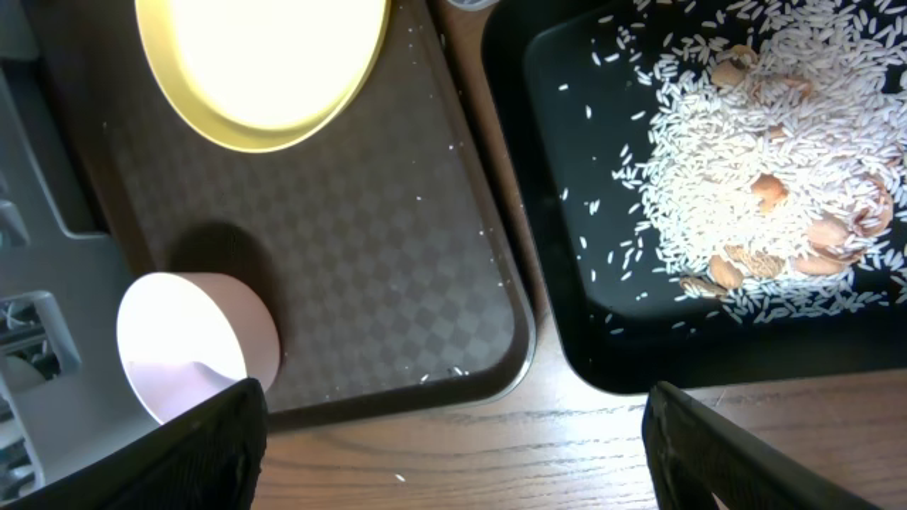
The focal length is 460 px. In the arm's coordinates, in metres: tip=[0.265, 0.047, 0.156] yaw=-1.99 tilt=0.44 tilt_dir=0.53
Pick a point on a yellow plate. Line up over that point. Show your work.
Yellow plate: pixel (262, 63)
Where the gripper would land: (555, 276)
Error right in the picture ≈ -0.190 m
Error up in the picture ≈ 0.119 m
Picture right, in the arm's axes = (cos(yaw), sin(yaw)) = (cos(-1.99), sin(-1.99)) = (-0.407, -0.913)
Picture up, in the arm's axes = (-sin(yaw), cos(yaw)) = (0.913, -0.407)
Move = error right × picture right + error up × picture up = -0.190 × (-0.407, -0.913) + 0.119 × (0.913, -0.407) = (0.186, 0.125) m
New position = tip + move = (0.265, 0.047) + (0.186, 0.125) = (0.451, 0.172) m
Length of the move = √(0.186² + 0.125²) = 0.224 m
Lined up to begin with (within 0.02 m)? 0.224 ≥ 0.02, so no
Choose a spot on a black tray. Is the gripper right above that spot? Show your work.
Black tray: pixel (540, 30)
Where the gripper would land: (555, 276)
Error right in the picture ≈ -0.014 m
Error up in the picture ≈ 0.121 m
Picture right, in the arm's axes = (cos(yaw), sin(yaw)) = (cos(-1.99), sin(-1.99)) = (-0.407, -0.913)
Picture up, in the arm's axes = (-sin(yaw), cos(yaw)) = (0.913, -0.407)
Move = error right × picture right + error up × picture up = -0.014 × (-0.407, -0.913) + 0.121 × (0.913, -0.407) = (0.116, -0.036) m
New position = tip + move = (0.265, 0.047) + (0.116, -0.036) = (0.381, 0.011) m
Length of the move = √(0.116² + (-0.036)²) = 0.121 m
Lined up (within 0.02 m)? 0.121 ≥ 0.02, so no
